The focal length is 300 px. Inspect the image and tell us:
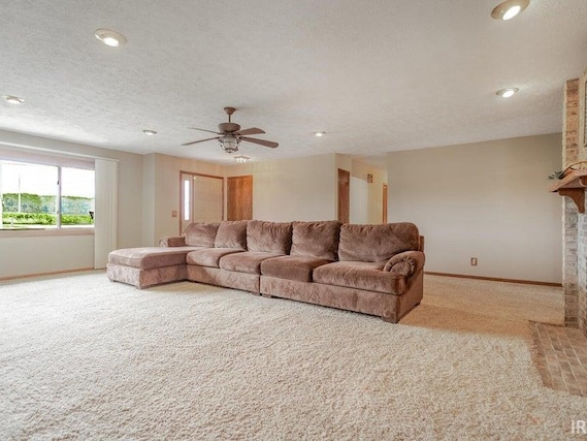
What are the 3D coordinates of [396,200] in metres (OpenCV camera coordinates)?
(2.05, -0.39, 5.90)

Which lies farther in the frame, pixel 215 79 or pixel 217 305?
pixel 217 305

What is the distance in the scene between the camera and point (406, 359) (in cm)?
212

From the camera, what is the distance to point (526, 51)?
7.78ft

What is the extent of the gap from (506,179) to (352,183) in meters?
3.08

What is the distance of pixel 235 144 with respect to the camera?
3.64 metres

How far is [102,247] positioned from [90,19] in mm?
4946

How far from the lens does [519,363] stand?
208 cm

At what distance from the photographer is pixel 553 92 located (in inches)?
124

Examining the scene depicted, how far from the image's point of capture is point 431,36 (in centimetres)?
218

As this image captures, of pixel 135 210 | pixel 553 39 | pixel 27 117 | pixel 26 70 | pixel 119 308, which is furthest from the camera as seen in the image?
pixel 135 210

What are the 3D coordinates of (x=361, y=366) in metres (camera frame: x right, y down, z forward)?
(0.47, 1.00, 2.04)

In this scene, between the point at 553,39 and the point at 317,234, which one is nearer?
the point at 553,39

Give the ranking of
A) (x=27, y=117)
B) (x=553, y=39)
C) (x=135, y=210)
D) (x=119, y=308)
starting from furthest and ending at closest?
(x=135, y=210) > (x=27, y=117) > (x=119, y=308) > (x=553, y=39)

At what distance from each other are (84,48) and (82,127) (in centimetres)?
266

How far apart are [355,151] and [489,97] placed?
2.89m

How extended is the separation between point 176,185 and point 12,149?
2749mm

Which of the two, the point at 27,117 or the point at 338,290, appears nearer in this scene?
the point at 338,290

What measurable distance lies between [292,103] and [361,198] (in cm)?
456

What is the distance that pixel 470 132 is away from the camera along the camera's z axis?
181 inches

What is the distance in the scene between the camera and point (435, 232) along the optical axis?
553 centimetres

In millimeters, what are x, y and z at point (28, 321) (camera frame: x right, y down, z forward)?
(-2539, 969, 2842)

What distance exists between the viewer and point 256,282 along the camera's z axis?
12.7 ft
